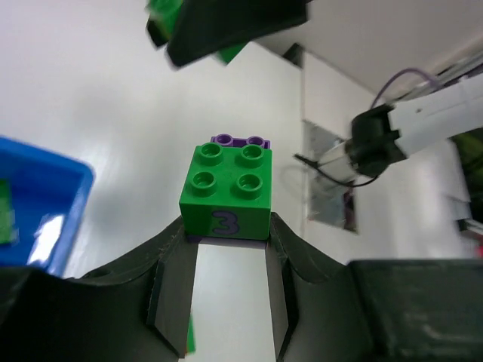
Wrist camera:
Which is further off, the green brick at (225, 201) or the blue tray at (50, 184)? the blue tray
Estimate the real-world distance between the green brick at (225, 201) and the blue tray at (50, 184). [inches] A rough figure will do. 10 in
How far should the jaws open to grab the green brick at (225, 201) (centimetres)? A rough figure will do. 3 cm
